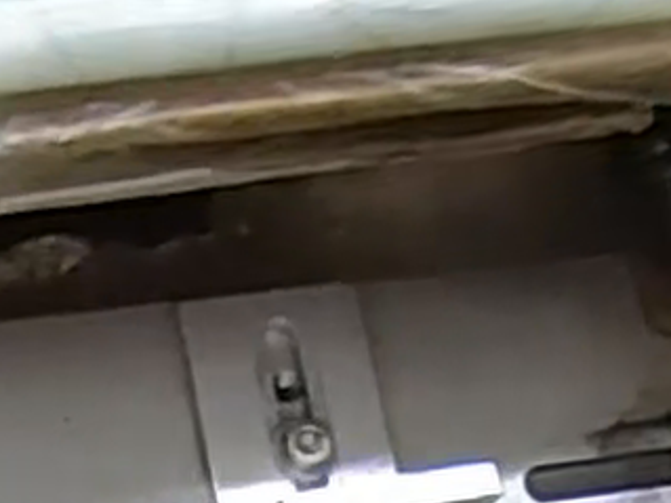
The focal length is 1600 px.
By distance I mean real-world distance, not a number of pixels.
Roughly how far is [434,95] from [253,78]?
0.099 ft

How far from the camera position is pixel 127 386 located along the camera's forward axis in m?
0.322

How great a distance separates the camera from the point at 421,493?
0.874 feet

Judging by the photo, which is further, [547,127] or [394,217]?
[394,217]

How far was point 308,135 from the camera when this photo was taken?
26.8 cm

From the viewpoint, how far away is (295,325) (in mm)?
329

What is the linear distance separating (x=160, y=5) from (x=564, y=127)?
0.251ft

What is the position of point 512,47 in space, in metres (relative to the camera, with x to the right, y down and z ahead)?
(0.029, -0.033, 0.270)

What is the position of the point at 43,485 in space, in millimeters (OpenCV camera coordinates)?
(-57, 46, 308)

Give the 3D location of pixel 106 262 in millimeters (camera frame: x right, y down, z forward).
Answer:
(-50, 2, 343)

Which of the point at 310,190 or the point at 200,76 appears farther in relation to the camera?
the point at 310,190

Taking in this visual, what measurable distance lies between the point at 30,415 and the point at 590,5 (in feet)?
0.442

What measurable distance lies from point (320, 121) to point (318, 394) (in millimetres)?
77

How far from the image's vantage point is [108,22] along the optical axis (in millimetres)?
252

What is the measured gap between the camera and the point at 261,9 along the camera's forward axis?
0.257m

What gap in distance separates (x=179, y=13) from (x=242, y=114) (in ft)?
0.064

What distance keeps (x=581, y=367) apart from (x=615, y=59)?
0.291ft

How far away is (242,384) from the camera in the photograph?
12.67 inches

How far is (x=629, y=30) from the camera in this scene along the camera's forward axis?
27.5 cm

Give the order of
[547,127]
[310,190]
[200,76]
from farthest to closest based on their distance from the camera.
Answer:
[310,190] → [547,127] → [200,76]

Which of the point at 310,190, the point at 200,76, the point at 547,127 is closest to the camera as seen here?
the point at 200,76

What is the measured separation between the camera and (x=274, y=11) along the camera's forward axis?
0.257 metres
